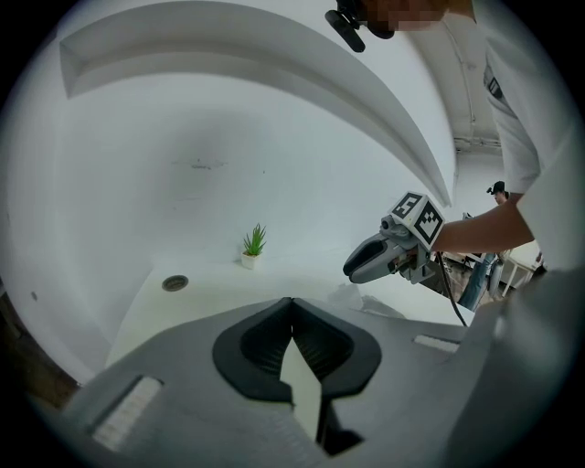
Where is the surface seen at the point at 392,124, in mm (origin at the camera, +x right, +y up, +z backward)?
(584, 625, -571)

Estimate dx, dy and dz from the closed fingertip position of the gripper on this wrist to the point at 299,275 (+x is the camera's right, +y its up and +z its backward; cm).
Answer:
(1.4, -7.7, -29.0)

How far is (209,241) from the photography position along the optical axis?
37.5 cm

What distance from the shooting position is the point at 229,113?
29.8cm

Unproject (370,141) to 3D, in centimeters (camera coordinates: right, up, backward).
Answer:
(39.4, 45.6, -56.2)

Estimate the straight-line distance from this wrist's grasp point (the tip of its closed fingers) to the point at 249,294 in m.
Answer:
0.23

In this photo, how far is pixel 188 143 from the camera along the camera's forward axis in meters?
0.28

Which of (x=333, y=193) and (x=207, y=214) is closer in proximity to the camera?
(x=207, y=214)

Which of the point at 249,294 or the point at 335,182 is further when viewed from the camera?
the point at 335,182

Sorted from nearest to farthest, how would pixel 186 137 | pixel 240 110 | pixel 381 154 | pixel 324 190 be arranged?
1. pixel 186 137
2. pixel 240 110
3. pixel 324 190
4. pixel 381 154

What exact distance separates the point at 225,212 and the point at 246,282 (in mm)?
207

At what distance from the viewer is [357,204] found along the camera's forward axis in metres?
0.63

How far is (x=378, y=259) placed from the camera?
0.21 metres

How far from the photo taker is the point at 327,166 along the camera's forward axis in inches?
19.28

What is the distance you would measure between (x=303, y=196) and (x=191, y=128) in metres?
0.40

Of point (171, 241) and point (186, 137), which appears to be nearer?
point (186, 137)

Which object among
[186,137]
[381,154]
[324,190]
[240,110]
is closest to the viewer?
[186,137]

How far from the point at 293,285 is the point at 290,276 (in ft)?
0.15

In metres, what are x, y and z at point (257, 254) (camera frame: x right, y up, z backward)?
(-0.104, -0.068, -0.404)

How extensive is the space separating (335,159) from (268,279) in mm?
497

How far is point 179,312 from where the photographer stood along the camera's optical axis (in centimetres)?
20.4

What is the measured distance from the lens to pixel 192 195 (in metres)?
0.32

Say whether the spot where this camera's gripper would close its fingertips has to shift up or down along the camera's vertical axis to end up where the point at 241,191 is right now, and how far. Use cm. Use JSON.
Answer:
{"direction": "up", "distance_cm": 17.2}

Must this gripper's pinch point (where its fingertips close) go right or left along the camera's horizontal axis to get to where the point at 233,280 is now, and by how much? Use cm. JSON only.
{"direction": "left", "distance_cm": 16.2}

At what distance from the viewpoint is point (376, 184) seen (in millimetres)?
657

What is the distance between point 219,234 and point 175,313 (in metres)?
0.24

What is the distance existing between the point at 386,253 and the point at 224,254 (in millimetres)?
424
